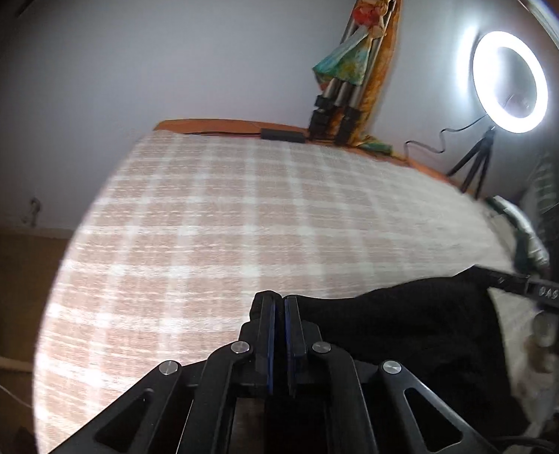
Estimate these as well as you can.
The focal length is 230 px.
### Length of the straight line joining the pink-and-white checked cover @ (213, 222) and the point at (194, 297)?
0.071 metres.

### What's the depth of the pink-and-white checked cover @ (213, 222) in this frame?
0.186 metres.

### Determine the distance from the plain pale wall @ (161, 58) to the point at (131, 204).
0.290 metres.

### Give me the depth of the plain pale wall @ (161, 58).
0.271 metres.

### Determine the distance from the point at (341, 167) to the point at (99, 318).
0.322 metres.

